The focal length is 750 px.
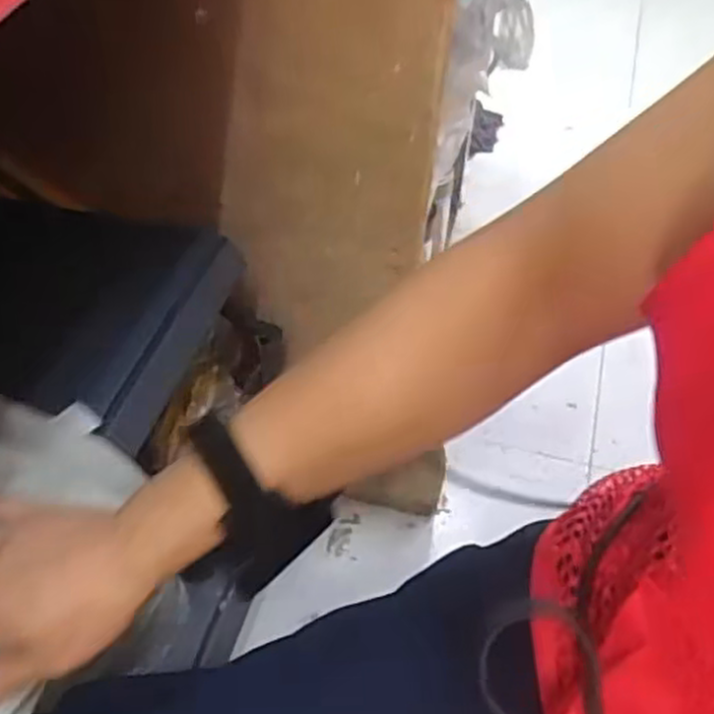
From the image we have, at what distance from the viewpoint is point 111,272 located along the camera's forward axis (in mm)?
606

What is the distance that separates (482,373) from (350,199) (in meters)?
0.32

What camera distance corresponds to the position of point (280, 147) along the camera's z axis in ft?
2.00

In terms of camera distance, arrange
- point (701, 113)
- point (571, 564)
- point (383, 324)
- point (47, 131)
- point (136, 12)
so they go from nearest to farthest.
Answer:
point (701, 113) → point (383, 324) → point (571, 564) → point (136, 12) → point (47, 131)

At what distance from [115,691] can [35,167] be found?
43.5 centimetres

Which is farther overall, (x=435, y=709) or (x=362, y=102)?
(x=362, y=102)

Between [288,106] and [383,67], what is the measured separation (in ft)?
0.25

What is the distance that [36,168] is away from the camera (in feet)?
2.04

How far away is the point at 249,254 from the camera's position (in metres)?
0.70

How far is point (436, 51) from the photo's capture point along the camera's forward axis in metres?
0.52

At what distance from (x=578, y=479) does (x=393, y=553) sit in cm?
27.4

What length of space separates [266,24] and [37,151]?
0.22 meters

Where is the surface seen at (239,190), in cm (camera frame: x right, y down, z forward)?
(-10.4, -14.2, 65.2)

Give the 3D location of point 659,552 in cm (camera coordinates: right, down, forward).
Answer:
(13.4, 8.9, 34.9)

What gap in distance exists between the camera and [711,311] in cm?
22.8

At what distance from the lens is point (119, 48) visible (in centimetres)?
55.5

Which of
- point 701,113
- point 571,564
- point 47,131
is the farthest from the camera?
point 47,131

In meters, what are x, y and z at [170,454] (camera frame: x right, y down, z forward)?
(-0.166, 0.087, 0.643)

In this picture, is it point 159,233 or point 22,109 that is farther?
point 159,233

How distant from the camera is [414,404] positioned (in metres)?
0.34

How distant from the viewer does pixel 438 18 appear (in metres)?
0.50

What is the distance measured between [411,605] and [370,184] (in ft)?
1.10

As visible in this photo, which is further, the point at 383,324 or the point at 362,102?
the point at 362,102
